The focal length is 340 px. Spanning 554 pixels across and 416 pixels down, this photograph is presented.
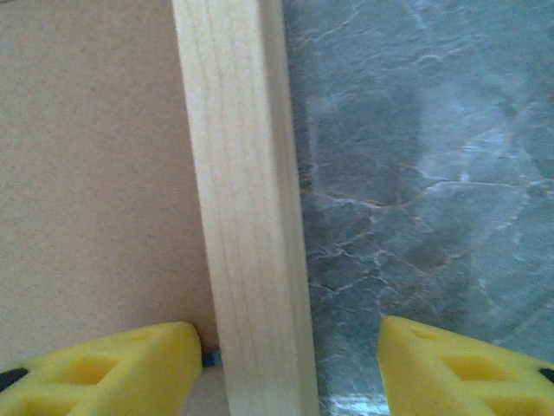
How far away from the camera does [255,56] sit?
0.067 metres

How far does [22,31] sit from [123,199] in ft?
0.185

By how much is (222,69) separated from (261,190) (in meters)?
0.026

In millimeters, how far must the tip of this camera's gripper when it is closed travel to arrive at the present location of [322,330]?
15

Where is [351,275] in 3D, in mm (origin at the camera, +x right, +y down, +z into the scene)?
(20, 20, 96)

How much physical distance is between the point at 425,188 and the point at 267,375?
6.1 centimetres

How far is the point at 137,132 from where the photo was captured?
9.8 cm

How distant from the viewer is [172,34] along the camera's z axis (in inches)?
3.64

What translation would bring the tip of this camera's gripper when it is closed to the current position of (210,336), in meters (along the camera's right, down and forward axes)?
(-0.022, 0.005, 0.009)

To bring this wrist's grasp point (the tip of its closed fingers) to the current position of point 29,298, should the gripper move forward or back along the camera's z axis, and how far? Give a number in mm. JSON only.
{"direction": "forward", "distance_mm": 19}

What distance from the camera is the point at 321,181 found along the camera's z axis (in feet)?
0.307

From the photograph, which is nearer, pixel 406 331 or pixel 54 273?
pixel 406 331

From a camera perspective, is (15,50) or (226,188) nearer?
(226,188)

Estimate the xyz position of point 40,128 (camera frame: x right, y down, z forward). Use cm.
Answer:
(-7.3, -2.3, 10.2)

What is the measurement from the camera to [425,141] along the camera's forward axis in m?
0.086

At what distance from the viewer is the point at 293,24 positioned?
88mm

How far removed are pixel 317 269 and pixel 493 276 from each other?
0.152ft

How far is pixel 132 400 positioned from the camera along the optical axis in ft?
0.208

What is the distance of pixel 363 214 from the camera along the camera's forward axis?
93 mm

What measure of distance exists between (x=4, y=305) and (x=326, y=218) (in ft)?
0.372

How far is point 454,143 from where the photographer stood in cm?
8.4

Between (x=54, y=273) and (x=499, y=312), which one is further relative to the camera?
(x=54, y=273)

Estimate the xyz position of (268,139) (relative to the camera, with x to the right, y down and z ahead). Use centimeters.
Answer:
(-0.2, -1.4, 6.9)

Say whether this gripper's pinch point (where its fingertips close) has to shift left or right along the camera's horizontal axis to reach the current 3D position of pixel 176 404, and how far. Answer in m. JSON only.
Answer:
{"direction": "left", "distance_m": 0.028}

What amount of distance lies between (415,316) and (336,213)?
0.120 feet
